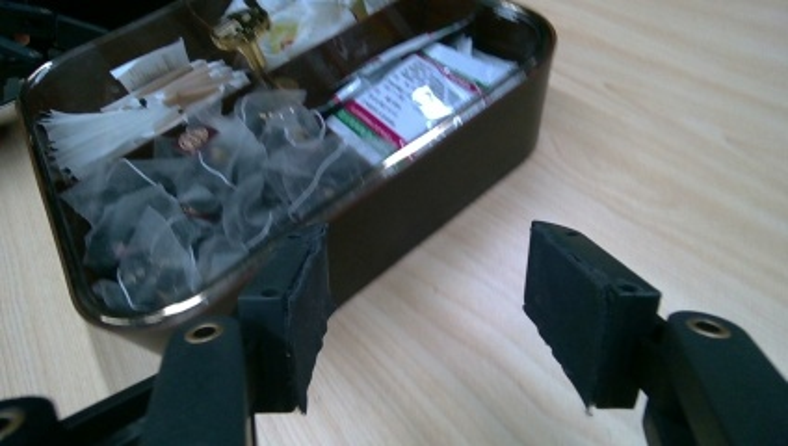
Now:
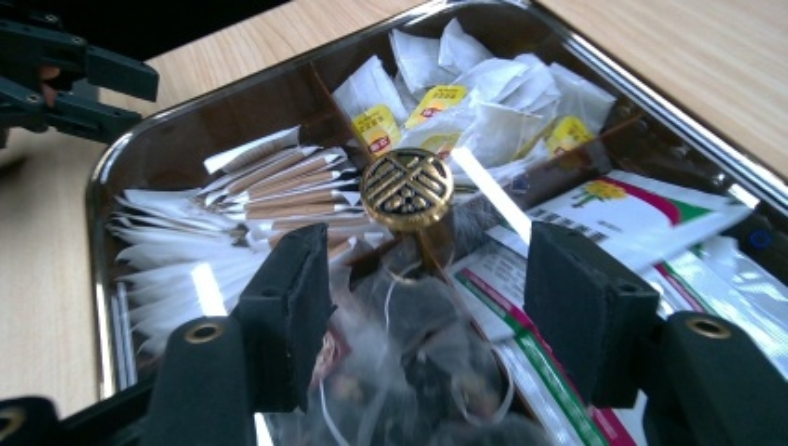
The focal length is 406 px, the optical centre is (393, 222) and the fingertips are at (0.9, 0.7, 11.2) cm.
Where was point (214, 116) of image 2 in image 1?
[116, 46]
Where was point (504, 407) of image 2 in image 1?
[319, 137]
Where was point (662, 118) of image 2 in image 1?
out of view
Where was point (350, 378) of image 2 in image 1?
[221, 148]
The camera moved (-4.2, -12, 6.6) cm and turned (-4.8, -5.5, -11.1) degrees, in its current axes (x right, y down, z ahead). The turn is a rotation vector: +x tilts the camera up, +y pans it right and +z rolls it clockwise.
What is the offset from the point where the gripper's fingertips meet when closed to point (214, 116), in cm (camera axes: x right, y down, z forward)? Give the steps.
In image 1: (116, 46)
Lens distortion: small
Corrected for the turn = (116, 46) rotated by (4.8, 5.5, 11.1) degrees = (200, -31)
Disparity in y = -31 - 116 = -147 px
Pixels from centre = -31 - 222 = -253 px
Depth = (focal length * move down - pixels from centre * move ahead) / disparity = (406 * (-12) - (-253) * 6.6) / (-147) = (-4872 - (-1669.8)) / (-147) = -3202.2 / (-147) = 21.8 cm
Right of the camera = (x - centre x) * depth / focal length = (214 - 393) * 21.8 / 406 = -9.6 cm
Down from the camera = (y - centre y) * depth / focal length = (116 - 222) * 21.8 / 406 = -5.7 cm
Offset = (right, down, depth) - fingertips = (-9.6, -5.7, 21.8) - (0.9, 0.7, 11.2) = (-10.5, -6.4, 10.6) cm
Between the fingers? no
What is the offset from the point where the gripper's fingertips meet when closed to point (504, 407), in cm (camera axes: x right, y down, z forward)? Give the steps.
In image 1: (319, 137)
Lens distortion: small
Corrected for the turn = (319, 137) rotated by (4.8, 5.5, 11.1) degrees = (378, 93)
Disparity in y = 93 - 407 = -314 px
Pixels from centre = 93 - 222 = -129 px
Depth = (focal length * move down - pixels from centre * move ahead) / disparity = (406 * (-12) - (-129) * 6.6) / (-314) = (-4872 - (-851.4)) / (-314) = -4020.6 / (-314) = 12.8 cm
Right of the camera = (x - centre x) * depth / focal length = (504 - 393) * 12.8 / 406 = 3.5 cm
Down from the camera = (y - centre y) * depth / focal length = (407 - 222) * 12.8 / 406 = 5.8 cm
Offset = (right, down, depth) - fingertips = (3.5, 5.8, 12.8) - (0.9, 0.7, 11.2) = (2.6, 5.1, 1.6) cm
Between the fingers? no
